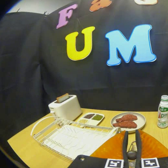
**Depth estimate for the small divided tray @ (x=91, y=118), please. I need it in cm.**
About 66.2cm from the camera.

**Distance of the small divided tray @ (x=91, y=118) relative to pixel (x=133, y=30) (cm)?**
71.9cm or so.

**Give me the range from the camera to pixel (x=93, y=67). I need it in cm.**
Depth: 78.9cm.

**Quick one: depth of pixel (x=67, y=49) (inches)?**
It's 36.0in away.

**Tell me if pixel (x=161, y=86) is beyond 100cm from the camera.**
nope

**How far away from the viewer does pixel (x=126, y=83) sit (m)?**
0.659m from the camera.

